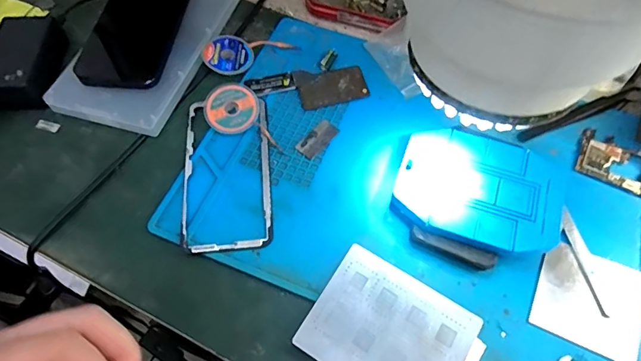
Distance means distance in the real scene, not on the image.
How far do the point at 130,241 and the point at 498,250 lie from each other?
0.266 metres

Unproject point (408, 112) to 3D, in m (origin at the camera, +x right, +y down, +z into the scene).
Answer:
(0.077, -0.059, 0.381)

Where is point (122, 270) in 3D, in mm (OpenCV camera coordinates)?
(-144, 66, 316)

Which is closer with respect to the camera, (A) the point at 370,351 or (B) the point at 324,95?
(A) the point at 370,351

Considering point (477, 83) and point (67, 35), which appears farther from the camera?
point (67, 35)

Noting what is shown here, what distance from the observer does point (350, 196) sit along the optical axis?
343 mm

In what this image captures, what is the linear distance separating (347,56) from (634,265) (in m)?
0.284

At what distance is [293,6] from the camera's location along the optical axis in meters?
0.450

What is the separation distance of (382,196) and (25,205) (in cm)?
28.3

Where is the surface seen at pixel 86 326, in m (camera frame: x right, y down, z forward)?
(-0.126, 0.079, 0.234)

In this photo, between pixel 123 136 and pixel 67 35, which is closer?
pixel 123 136

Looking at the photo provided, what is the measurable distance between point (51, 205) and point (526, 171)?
0.368m

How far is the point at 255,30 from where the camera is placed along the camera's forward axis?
0.433 meters

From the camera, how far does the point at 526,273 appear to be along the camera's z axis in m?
0.308

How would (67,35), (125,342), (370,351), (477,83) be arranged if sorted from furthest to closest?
(67,35) > (370,351) > (125,342) > (477,83)

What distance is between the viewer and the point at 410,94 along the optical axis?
1.277 feet

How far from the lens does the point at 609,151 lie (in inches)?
13.90

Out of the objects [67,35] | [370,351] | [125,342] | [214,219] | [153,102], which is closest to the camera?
[125,342]

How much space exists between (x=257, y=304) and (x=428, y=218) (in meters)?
0.133

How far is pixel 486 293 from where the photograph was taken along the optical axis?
303 millimetres

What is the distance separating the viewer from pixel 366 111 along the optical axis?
1.249 ft

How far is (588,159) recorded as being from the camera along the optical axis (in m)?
0.351

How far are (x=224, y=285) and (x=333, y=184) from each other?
0.113m
